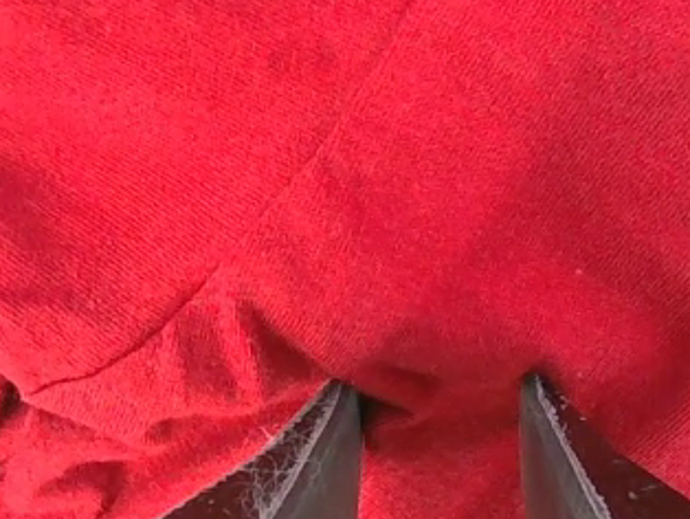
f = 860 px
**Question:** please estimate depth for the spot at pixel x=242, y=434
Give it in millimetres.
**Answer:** Its depth is about 148 millimetres.

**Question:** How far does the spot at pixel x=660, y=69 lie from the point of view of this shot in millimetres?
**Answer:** 123 millimetres.

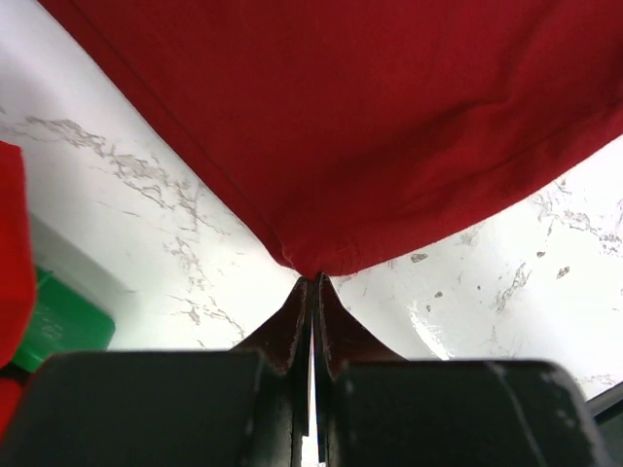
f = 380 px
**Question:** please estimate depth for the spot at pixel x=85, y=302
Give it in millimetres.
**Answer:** Its depth is about 216 millimetres.

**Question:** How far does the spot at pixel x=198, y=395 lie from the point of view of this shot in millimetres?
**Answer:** 32 millimetres.

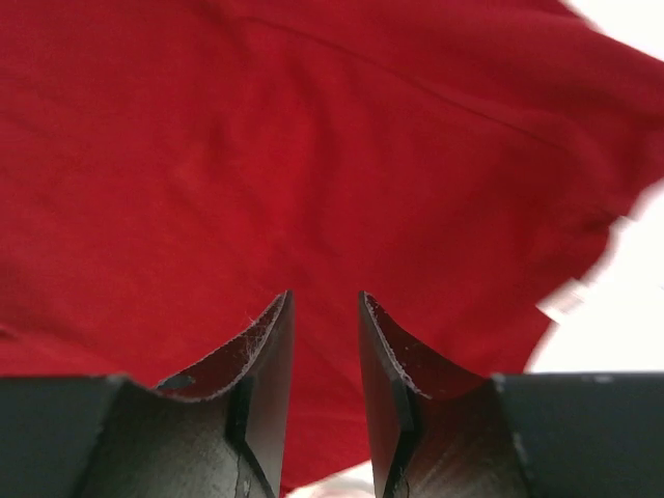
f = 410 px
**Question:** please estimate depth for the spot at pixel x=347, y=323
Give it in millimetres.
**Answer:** Its depth is about 251 millimetres.

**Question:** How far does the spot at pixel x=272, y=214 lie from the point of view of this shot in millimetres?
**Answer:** 236 millimetres.

